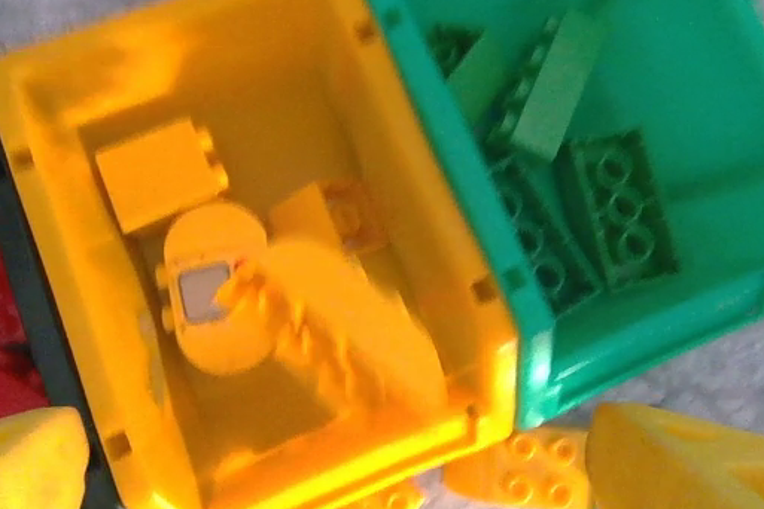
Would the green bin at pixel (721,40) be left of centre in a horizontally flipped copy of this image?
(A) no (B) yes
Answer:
B
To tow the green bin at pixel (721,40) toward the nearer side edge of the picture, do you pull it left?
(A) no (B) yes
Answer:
A
